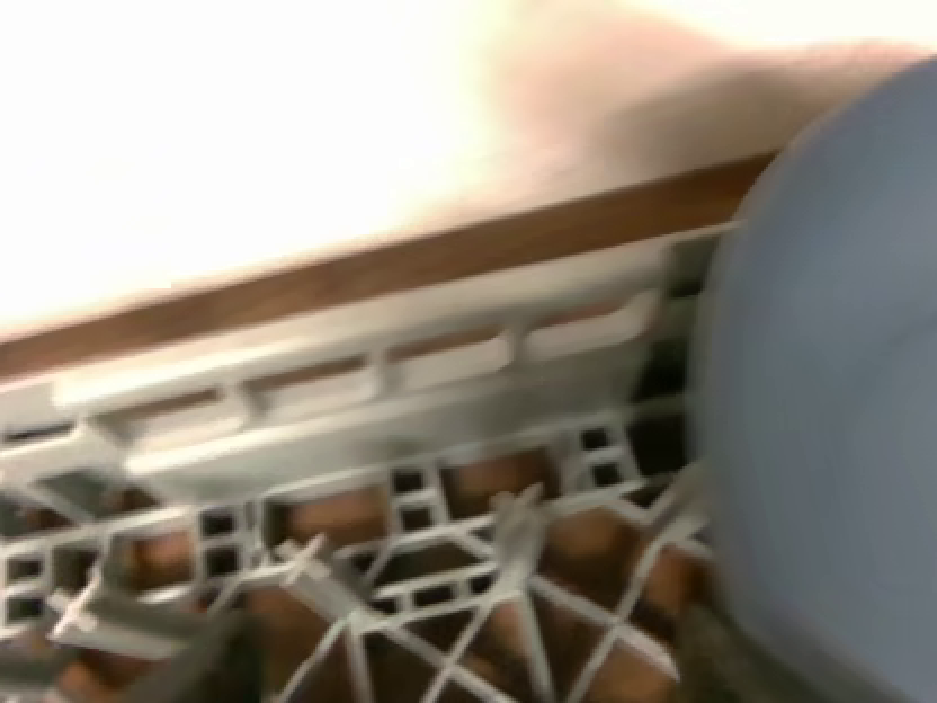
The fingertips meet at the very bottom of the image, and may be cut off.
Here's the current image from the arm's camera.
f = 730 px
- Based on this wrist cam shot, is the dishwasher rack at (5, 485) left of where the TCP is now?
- Yes.
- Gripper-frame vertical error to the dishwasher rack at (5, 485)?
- Move the gripper 4.0 centimeters down.
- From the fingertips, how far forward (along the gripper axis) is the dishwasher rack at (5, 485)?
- Looks like 11.1 centimeters.
